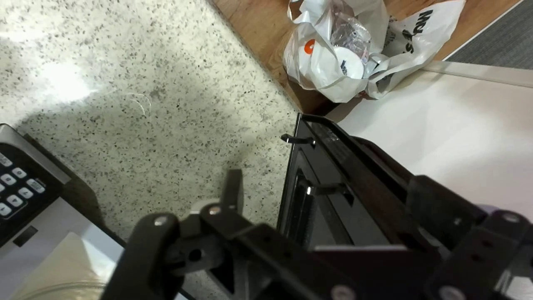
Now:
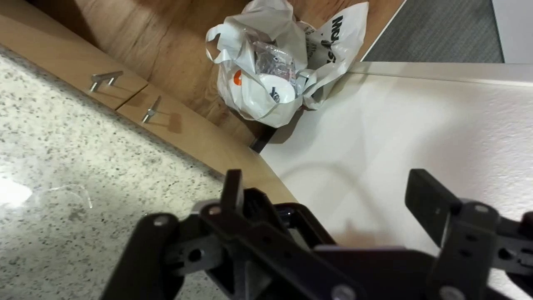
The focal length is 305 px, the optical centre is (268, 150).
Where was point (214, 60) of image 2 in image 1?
[293, 20]
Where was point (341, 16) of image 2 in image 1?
[431, 11]
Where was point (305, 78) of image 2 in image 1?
[376, 63]
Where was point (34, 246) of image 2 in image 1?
[115, 110]
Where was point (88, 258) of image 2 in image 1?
[154, 139]
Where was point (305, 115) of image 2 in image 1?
[362, 103]
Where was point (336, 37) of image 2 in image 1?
[420, 30]
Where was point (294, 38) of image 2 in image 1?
[377, 19]
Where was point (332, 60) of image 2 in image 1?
[409, 51]
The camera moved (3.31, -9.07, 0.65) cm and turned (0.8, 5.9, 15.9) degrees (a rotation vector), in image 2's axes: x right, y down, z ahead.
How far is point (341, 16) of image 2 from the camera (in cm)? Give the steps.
Match in image 1: (431, 11)
Lens distortion: small
Corrected for the turn = (431, 11) rotated by (-0.8, -5.9, -15.9) degrees = (351, -12)
Shift in y = -12 - 16 = -28 px
Pixels from centre = -12 - 150 = -162 px
Depth = (focal length * move down - pixels from centre * move ahead) / shift = (305 * (-9.07) - (-162) * 0.65) / (-28) = (-2766.35 - (-105.3)) / (-28) = -2661.05 / (-28) = 95.0 cm
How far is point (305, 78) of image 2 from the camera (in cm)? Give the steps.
Match in image 1: (376, 63)
Lens distortion: small
Corrected for the turn = (376, 63) rotated by (-0.8, -5.9, -15.9) degrees = (316, 49)
Shift in y = 49 - 78 = -29 px
Pixels from centre = 49 - 150 = -101 px
Depth = (focal length * move down - pixels from centre * move ahead) / shift = (305 * (-9.07) - (-101) * 0.65) / (-29) = (-2766.35 - (-65.65)) / (-29) = -2700.7 / (-29) = 93.1 cm
